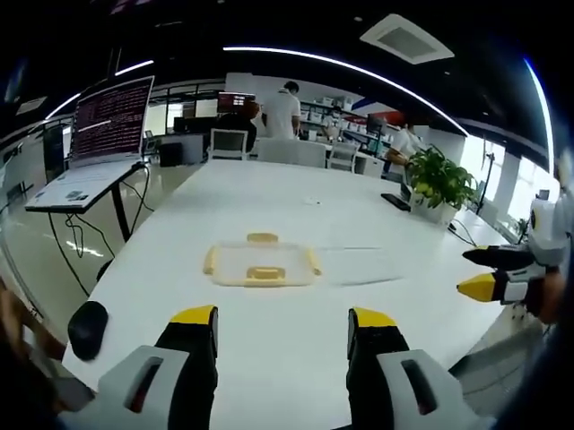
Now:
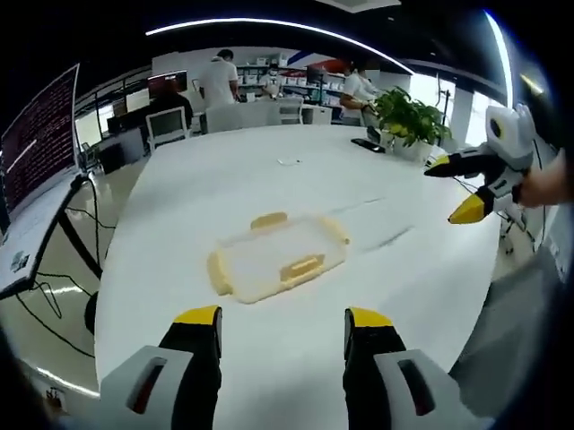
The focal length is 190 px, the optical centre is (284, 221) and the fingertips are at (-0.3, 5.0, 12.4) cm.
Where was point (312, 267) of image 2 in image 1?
[274, 276]
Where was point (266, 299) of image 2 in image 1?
[234, 287]
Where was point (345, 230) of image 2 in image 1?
[319, 262]
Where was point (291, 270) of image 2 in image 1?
[255, 272]
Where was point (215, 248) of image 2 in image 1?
[216, 245]
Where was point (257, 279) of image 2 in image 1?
[233, 273]
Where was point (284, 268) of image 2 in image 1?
[250, 268]
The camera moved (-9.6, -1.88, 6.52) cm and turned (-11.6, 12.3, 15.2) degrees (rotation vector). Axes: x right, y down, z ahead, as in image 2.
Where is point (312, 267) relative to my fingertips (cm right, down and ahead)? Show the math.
Same point in image 1: (274, 276)
Lens distortion: small
Corrected for the turn = (274, 276) rotated by (11.6, -12.3, -15.2) degrees = (243, 243)
Shift in x = 243 - 312 = -69 px
Pixels from centre = 243 - 284 = -41 px
Depth = (focal length · move right - pixels from centre · move ahead) / shift = (190 · (-9.6) - (-41) · 6.52) / (-69) = (-1824 - (-267.32)) / (-69) = -1556.68 / (-69) = 22.6 cm
Right of the camera = (x - centre x) · depth / focal length = (312 - 284) · 22.6 / 190 = 3.3 cm
Down from the camera = (y - centre y) · depth / focal length = (267 - 221) · 22.6 / 190 = 5.5 cm
From the fingertips = (right, down, depth) - fingertips = (3.3, 5.5, 22.6) - (-0.3, 5.0, 12.4) = (3.6, 0.5, 10.2) cm
Would closing now pinch that exact spot? no
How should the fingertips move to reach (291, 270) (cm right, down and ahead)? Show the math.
Same point in image 1: (255, 272)
Lens distortion: small
Corrected for the turn = (255, 272) rotated by (11.6, -12.3, -15.2) degrees = (223, 245)
Shift in x = 223 - 291 = -68 px
Pixels from centre = 223 - 284 = -61 px
Depth = (focal length · move right - pixels from centre · move ahead) / shift = (190 · (-9.6) - (-61) · 6.52) / (-68) = (-1824 - (-397.72)) / (-68) = -1426.28 / (-68) = 21.0 cm
Right of the camera = (x - centre x) · depth / focal length = (291 - 284) · 21.0 / 190 = 0.8 cm
Down from the camera = (y - centre y) · depth / focal length = (270 - 221) · 21.0 / 190 = 5.4 cm
From the fingertips = (right, down, depth) - fingertips = (0.8, 5.4, 21.0) - (-0.3, 5.0, 12.4) = (1.1, 0.4, 8.6) cm
Would closing now pinch that exact spot? no
